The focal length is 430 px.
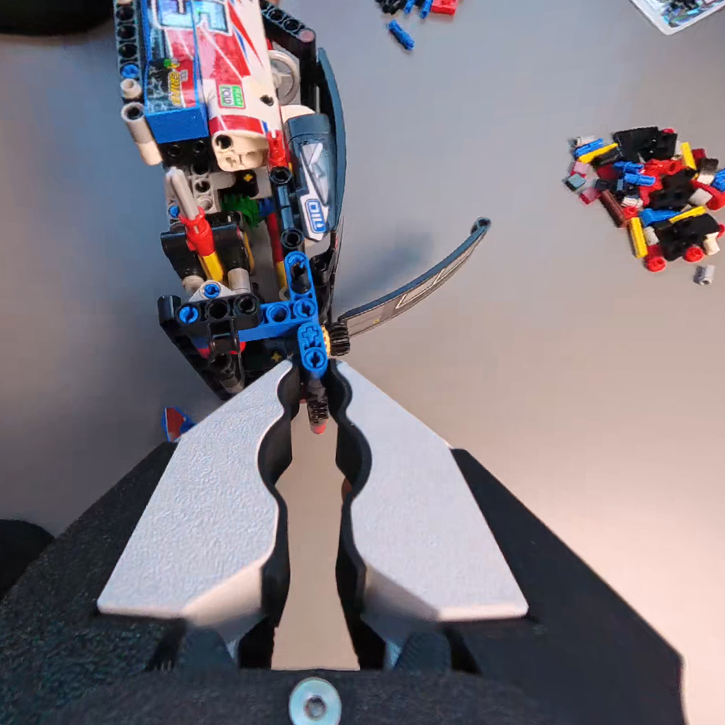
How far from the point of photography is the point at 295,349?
149 millimetres

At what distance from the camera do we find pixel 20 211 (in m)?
0.267

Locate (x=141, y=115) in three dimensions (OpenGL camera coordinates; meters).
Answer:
(-0.070, 0.076, -0.136)

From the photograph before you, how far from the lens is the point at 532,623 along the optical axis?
0.062 m

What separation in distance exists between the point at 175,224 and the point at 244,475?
105 mm

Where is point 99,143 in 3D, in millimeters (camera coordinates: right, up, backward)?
(-176, 143, -285)

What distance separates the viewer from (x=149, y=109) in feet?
0.446

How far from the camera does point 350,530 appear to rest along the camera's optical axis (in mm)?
74

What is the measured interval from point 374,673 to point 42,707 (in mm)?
40

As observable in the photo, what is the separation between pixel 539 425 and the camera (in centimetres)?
23.1

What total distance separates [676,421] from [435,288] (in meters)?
0.137

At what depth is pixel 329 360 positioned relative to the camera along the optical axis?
0.440 feet

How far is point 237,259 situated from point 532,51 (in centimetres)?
27.1

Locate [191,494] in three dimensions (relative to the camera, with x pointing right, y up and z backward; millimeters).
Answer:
(-33, -25, -77)

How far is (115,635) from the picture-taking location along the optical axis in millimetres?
53

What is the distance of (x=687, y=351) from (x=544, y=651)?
0.785ft

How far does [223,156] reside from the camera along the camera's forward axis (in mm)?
145

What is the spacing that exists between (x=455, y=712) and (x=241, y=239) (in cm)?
14.2
